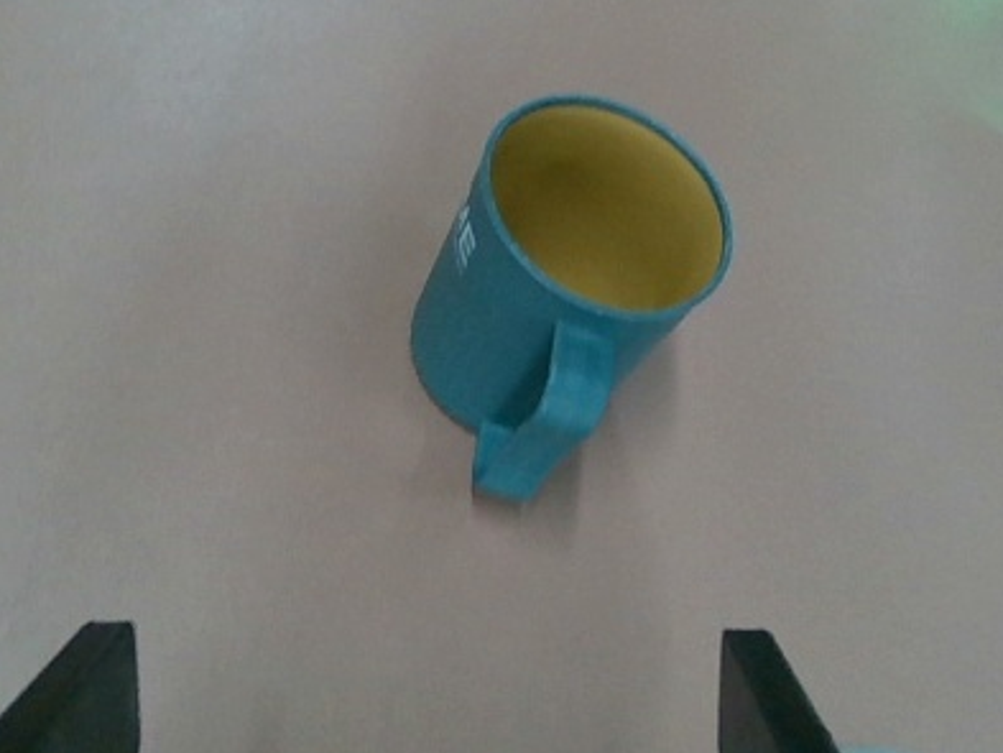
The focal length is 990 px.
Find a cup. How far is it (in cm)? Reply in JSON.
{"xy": [552, 289], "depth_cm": 26.8}
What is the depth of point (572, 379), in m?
0.268
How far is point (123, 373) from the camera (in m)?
0.313
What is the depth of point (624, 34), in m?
0.492
